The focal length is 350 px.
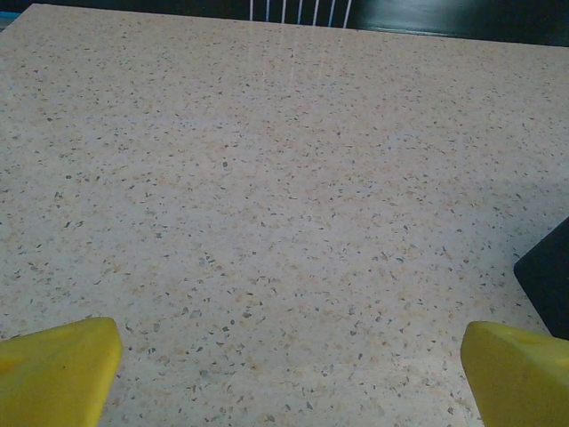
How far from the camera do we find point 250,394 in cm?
14.9

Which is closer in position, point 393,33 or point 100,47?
point 100,47

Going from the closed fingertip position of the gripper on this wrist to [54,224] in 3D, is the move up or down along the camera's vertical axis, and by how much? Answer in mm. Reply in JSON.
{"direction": "up", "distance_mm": 28}

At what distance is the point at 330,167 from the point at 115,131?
16.0cm

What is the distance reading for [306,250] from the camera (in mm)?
200

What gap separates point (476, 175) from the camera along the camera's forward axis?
25.8 cm

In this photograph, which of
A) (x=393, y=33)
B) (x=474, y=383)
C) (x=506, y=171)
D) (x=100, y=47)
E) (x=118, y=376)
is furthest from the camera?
(x=393, y=33)

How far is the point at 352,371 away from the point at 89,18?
0.427 metres

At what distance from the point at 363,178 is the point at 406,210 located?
0.123ft

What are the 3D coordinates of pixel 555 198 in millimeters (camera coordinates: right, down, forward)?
(197, -10, 249)

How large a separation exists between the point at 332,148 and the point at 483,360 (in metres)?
0.199

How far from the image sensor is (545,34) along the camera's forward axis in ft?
1.441

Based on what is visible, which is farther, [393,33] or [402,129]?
[393,33]

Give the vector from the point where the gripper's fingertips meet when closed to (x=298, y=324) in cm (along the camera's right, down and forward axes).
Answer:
(0.6, 2.1, 7.8)

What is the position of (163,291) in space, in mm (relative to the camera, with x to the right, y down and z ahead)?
(-62, 40, 176)

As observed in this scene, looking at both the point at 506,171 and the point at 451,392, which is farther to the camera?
the point at 506,171

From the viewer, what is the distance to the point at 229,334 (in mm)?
165

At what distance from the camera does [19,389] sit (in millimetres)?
61

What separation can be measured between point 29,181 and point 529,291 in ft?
1.001

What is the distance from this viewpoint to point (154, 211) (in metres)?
0.208

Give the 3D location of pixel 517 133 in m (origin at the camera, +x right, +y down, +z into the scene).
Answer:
(0.204, -0.069, 0.300)

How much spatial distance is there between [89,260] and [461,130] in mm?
296

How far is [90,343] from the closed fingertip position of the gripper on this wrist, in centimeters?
4.9

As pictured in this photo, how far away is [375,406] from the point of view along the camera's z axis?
0.150m

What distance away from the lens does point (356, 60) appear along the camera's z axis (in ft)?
1.184

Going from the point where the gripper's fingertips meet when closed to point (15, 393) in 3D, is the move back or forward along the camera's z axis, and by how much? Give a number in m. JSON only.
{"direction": "back", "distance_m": 0.033}

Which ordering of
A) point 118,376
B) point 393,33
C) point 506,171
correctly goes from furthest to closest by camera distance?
point 393,33
point 506,171
point 118,376
